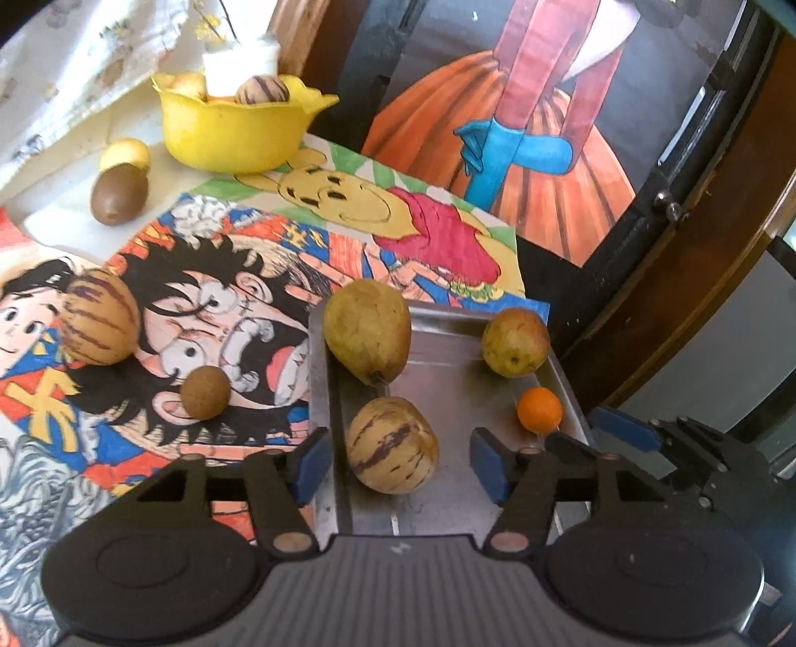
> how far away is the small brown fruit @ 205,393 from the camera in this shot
6.5 inches
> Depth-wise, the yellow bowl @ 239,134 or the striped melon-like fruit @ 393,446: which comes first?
the striped melon-like fruit
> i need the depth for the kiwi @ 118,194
8.6 inches
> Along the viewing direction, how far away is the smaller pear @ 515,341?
9.9 inches
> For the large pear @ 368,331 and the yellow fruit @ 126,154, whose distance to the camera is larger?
the yellow fruit
